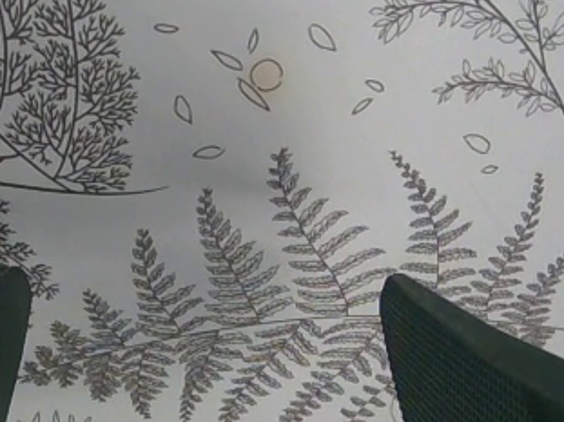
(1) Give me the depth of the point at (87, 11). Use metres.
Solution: About 0.135 metres from the camera.
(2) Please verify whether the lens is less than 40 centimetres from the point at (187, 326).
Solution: yes
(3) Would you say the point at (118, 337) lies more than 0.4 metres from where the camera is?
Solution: no
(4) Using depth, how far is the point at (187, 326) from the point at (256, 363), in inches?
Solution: I'd say 1.0 inches.
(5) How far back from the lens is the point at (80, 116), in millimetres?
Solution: Roughly 146 millimetres from the viewpoint.
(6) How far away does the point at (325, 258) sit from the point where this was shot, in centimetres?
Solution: Approximately 18.4 centimetres.
